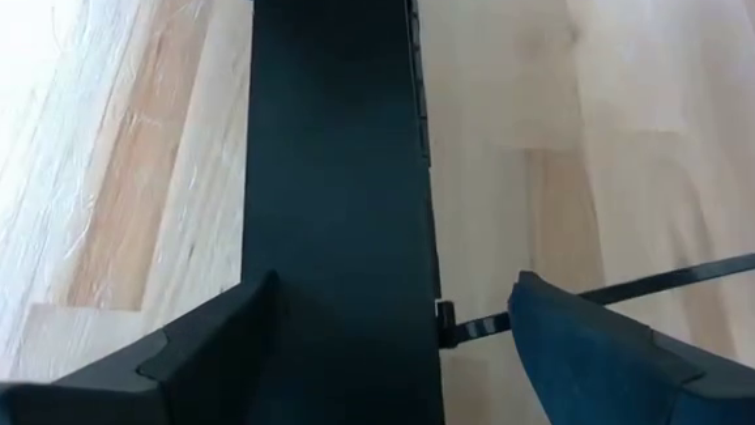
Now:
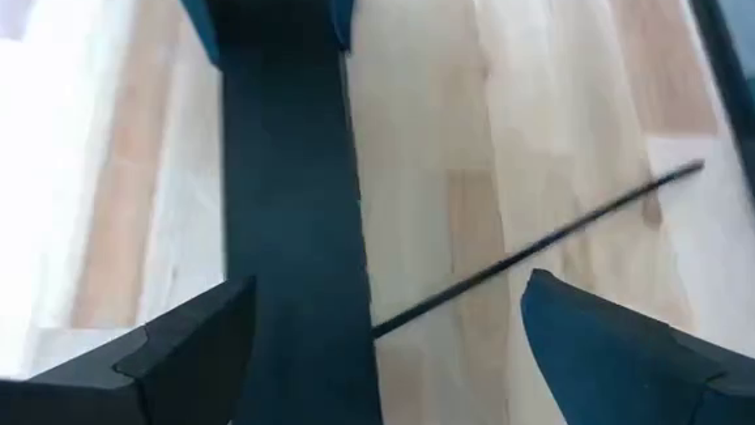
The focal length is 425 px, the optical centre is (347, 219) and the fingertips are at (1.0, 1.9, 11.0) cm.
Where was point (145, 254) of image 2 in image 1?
[160, 222]
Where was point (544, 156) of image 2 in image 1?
[646, 134]
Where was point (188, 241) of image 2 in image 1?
[209, 209]
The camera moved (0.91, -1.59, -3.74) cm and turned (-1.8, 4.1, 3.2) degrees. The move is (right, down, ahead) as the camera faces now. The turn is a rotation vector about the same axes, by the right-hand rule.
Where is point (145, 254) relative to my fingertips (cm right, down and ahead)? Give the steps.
Match in image 1: (160, 222)
Lens distortion: small
Without the rotation = (160, 222) rotated by (1.8, -4.1, -3.2) degrees = (123, 220)
Shift in y = 220 − 254 = -34 px
Pixels from centre = 220 − 219 = 1 px
Depth = (focal length × move down − pixels from centre × move ahead) / shift = (425 × (-1.59) − 1 × (-3.74)) / (-34) = (-675.75 − (-3.74)) / (-34) = -672.01 / (-34) = 19.8 cm
Right of the camera = (x − centre x) × depth / focal length = (145 − 347) × 19.8 / 425 = -9.4 cm
Down from the camera = (y − centre y) × depth / focal length = (254 − 219) × 19.8 / 425 = 1.6 cm
From the fingertips = (right, down, depth) − fingertips = (-9.4, 1.6, 19.8) − (1.0, 1.9, 11.0) = (-10.4, -0.3, 8.8) cm
Is that point where the fingertips would close? no
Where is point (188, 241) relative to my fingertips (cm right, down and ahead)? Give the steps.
Match in image 1: (209, 209)
Lens distortion: small
Without the rotation = (209, 209) rotated by (1.8, -4.1, -3.2) degrees = (174, 204)
Shift in y = 204 − 241 = -37 px
Pixels from centre = 204 − 219 = -15 px
Depth = (focal length × move down − pixels from centre × move ahead) / shift = (425 × (-1.59) − (-15) × (-3.74)) / (-37) = (-675.75 − 56.1) / (-37) = -731.85 / (-37) = 19.8 cm
Right of the camera = (x − centre x) × depth / focal length = (188 − 347) × 19.8 / 425 = -7.4 cm
Down from the camera = (y − centre y) × depth / focal length = (241 − 219) × 19.8 / 425 = 1.0 cm
From the fingertips = (right, down, depth) − fingertips = (-7.4, 1.0, 19.8) − (1.0, 1.9, 11.0) = (-8.4, -0.9, 8.8) cm
Is that point where the fingertips would close? no
